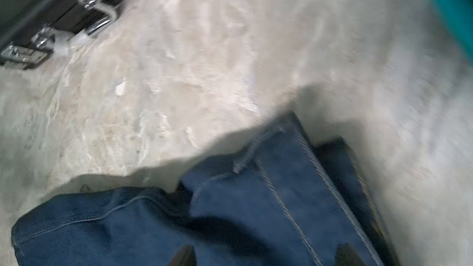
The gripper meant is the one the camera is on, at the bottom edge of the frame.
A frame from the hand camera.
Please report the distance between the lens and the black hard case at column 56, row 11. 0.302 meters.
The denim at column 266, row 207 within 0.2 meters of the fingers' ends? Yep.
To point the jaws dead-on at the black hard case at column 56, row 11, how much should they move horizontally and vertically in the gripper's own frame? Left by 0.242 meters, then up by 0.059 meters.
